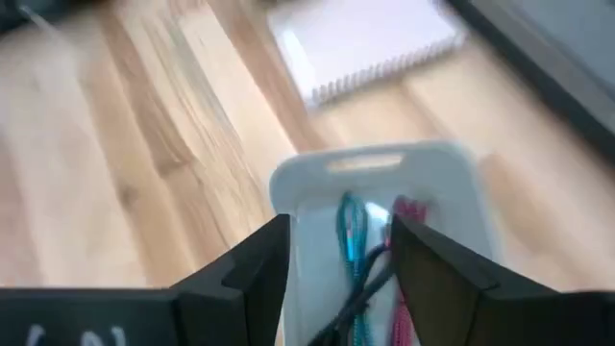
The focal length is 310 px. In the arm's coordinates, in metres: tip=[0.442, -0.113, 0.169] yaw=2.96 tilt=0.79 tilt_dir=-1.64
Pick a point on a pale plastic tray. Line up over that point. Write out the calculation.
Pale plastic tray: at (428, 173)
Where the gripper would land: (347, 276)
Offset right in the image ~ 0.064 m
Offset up in the image ~ 0.068 m
Image right, in the arm's axes = (cos(yaw), sin(yaw)) = (cos(2.96), sin(2.96)) = (-0.984, 0.181)
Image up, in the arm's axes = (-sin(yaw), cos(yaw)) = (-0.181, -0.984)
Move = offset right * image right + offset up * image up = 0.064 * (-0.984, 0.181) + 0.068 * (-0.181, -0.984) = (-0.075, -0.055) m
New position = tip + move = (0.442, -0.113) + (-0.075, -0.055) = (0.367, -0.168) m
Length of the move = sqrt((-0.075)**2 + (-0.055)**2) = 0.093 m
Lined up already (within 0.02 m)? 0.093 >= 0.02, so no
